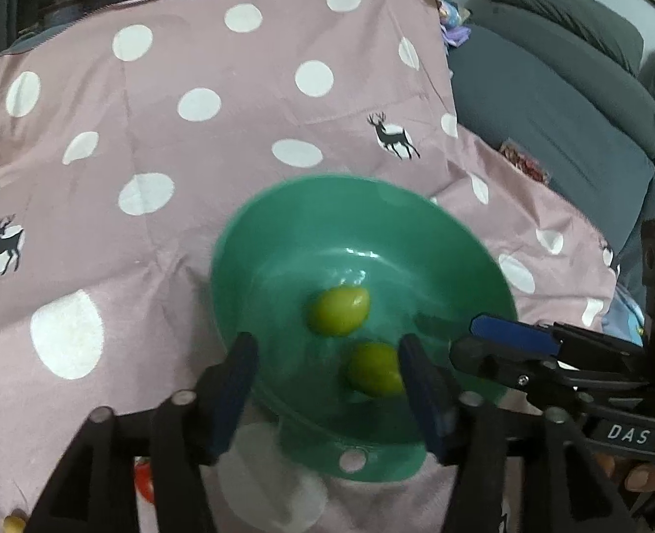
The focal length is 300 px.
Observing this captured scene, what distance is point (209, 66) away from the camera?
0.391 meters

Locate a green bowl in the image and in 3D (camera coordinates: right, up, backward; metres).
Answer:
(281, 247), at (-0.038, 0.016, -0.247)

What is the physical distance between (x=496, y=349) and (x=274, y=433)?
0.125 metres

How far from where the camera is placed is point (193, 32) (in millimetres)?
358

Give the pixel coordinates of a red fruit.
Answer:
(147, 480)

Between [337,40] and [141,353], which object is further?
[337,40]

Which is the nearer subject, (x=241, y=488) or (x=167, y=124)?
(x=241, y=488)

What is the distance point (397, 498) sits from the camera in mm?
151

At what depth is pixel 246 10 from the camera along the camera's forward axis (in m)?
0.382

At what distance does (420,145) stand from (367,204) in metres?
0.326

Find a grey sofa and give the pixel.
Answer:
(576, 104)

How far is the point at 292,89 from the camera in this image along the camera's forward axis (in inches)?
17.77

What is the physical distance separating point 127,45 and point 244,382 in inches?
20.93

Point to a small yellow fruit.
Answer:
(15, 527)

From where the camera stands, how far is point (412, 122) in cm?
50.3

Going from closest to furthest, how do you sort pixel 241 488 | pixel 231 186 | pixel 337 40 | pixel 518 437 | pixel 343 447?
pixel 518 437 < pixel 343 447 < pixel 241 488 < pixel 231 186 < pixel 337 40

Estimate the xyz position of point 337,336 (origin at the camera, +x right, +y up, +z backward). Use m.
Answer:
(0.007, -0.051, -0.214)

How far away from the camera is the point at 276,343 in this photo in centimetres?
20.5

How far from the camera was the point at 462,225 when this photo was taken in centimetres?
23.3

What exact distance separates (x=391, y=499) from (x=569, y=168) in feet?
2.264

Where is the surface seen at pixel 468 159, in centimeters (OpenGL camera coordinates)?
(29.5, 22.3, -55.4)
